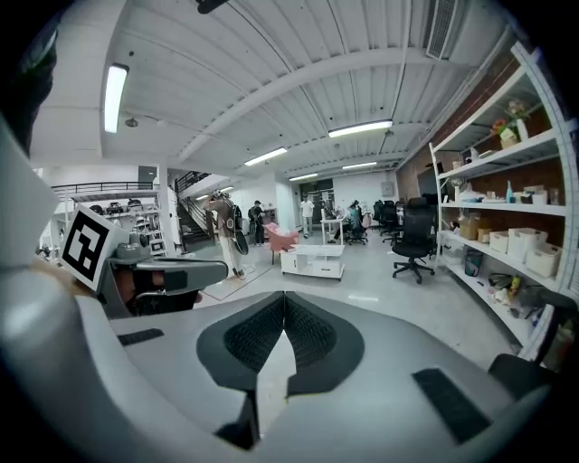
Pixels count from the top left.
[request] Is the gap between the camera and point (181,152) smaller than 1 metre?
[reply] No
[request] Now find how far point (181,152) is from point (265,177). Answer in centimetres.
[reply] 306.8 centimetres
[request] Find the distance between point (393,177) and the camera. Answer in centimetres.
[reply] 461.3 centimetres
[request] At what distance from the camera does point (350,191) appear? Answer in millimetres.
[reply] 5154 millimetres
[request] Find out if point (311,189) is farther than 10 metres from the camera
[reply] No
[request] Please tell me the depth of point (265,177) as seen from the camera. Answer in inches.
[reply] 201.9 inches
